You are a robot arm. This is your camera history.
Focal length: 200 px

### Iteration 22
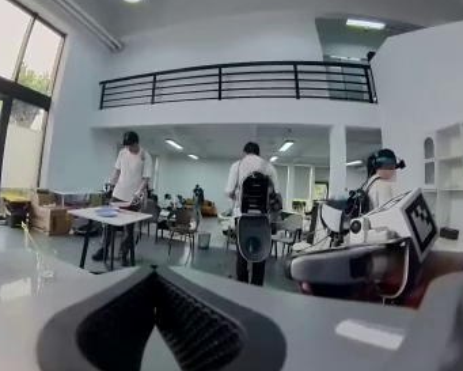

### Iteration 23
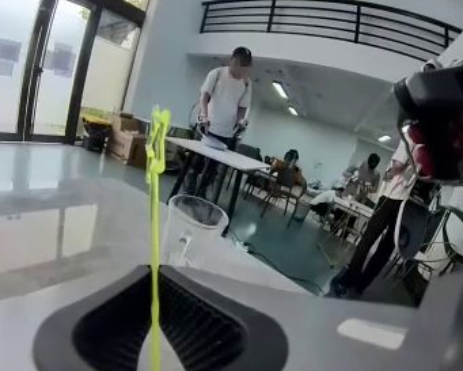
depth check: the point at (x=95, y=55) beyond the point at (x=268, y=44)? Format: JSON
{"value": false}
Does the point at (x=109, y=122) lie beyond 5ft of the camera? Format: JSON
{"value": true}
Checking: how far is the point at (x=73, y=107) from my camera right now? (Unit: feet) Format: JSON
{"value_ft": 7.8}
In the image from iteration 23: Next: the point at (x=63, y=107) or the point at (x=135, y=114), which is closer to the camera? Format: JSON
{"value": "point at (x=63, y=107)"}
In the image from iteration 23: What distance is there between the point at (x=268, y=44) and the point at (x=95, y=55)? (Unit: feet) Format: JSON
{"value_ft": 9.5}
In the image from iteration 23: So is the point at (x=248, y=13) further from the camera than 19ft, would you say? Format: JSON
{"value": false}
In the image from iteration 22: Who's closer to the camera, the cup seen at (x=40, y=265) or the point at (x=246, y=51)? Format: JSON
{"value": "cup seen at (x=40, y=265)"}
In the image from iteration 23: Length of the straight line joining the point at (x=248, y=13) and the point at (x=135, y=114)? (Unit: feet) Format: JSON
{"value_ft": 9.7}
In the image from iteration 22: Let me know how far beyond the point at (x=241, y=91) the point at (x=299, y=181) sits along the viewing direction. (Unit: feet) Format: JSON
{"value_ft": 16.4}
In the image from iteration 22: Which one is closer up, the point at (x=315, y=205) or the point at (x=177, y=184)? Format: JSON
{"value": "point at (x=315, y=205)"}
